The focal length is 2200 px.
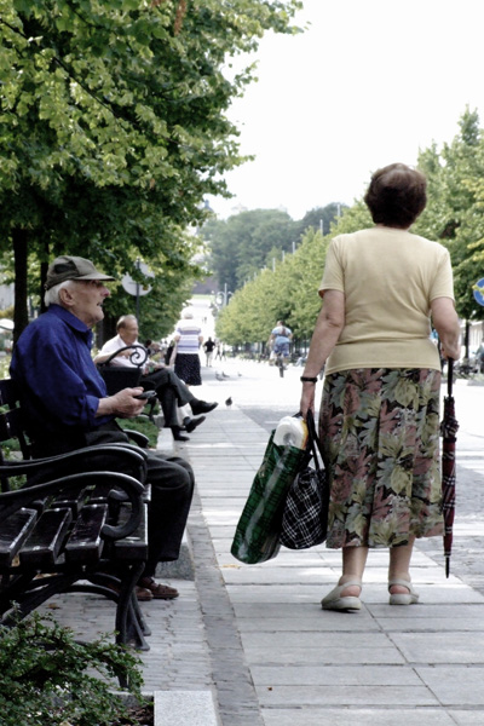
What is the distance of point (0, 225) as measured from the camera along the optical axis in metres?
32.3

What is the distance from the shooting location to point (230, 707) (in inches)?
285

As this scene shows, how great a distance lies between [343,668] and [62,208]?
84.3 feet

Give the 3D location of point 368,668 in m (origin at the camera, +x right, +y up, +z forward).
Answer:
(0.47, -1.13, 8.14)

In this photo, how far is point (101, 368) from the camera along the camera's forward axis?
2134 cm

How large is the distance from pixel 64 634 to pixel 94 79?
15633 millimetres

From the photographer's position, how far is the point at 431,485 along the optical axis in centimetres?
1010

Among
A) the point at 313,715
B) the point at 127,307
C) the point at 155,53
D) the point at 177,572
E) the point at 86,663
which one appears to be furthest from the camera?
the point at 127,307

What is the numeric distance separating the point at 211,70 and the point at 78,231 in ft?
10.7

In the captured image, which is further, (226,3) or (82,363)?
(226,3)

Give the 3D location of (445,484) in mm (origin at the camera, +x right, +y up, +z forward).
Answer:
(941, -561, 10171)

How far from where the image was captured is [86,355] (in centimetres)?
951

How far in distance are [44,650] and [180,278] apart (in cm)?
6046

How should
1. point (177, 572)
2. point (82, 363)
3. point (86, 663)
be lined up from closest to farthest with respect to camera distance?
1. point (86, 663)
2. point (82, 363)
3. point (177, 572)

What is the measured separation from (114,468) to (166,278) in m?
53.4

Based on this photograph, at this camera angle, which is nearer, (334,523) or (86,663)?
(86,663)

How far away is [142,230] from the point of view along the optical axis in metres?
36.1

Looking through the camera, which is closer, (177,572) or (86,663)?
(86,663)

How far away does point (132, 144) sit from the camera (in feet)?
80.7

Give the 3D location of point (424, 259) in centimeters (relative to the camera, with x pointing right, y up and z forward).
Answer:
(84, 48, 1015)

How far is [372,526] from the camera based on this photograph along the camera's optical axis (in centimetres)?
1001

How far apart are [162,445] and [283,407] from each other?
22416 mm

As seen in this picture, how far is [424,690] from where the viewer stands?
7638mm
